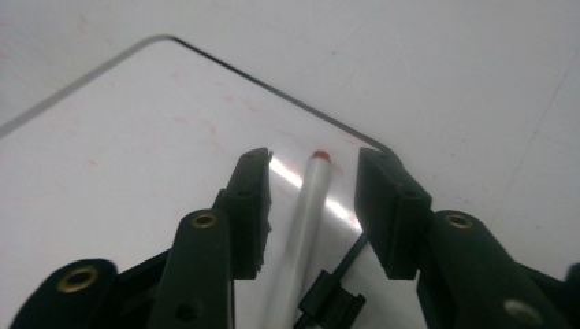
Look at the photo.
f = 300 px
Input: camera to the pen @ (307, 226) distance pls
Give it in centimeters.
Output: Around 12.9 centimeters
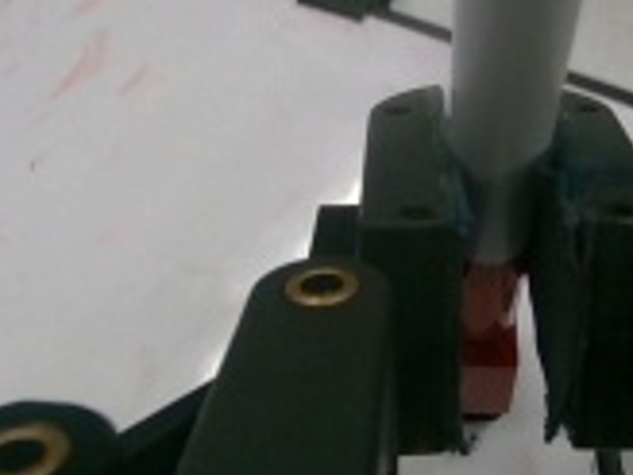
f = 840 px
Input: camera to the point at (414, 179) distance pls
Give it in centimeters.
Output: Around 8.7 centimeters
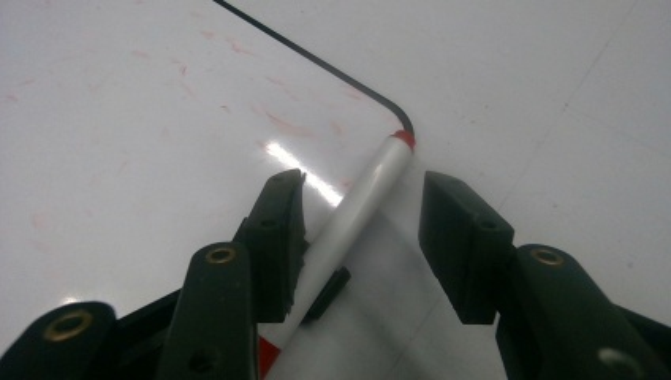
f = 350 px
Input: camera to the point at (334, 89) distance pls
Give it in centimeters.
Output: Around 14.4 centimeters
